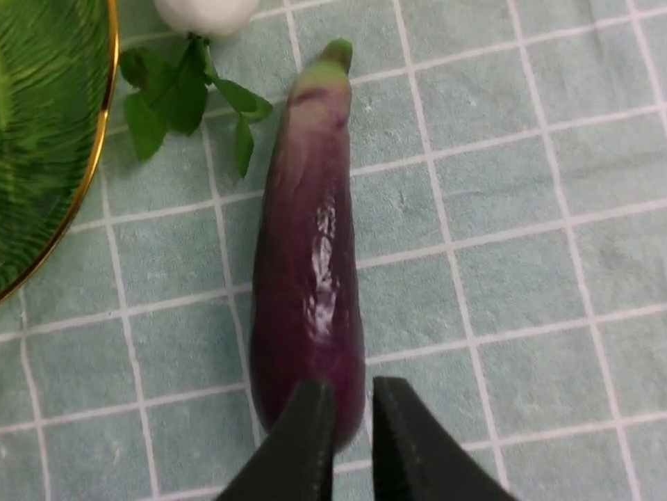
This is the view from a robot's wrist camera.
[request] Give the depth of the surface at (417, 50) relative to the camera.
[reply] Estimated at 276 millimeters.
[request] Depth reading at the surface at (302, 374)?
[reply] Looks like 219 millimeters.
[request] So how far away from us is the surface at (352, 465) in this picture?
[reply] The depth is 256 millimeters.
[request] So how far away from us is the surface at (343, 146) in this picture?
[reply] The camera is 247 millimeters from the surface at (343, 146).
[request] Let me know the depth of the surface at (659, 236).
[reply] That's 252 millimeters.
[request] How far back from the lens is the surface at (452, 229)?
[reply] I'd estimate 263 millimeters.
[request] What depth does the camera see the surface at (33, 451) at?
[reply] Looks like 273 millimeters.
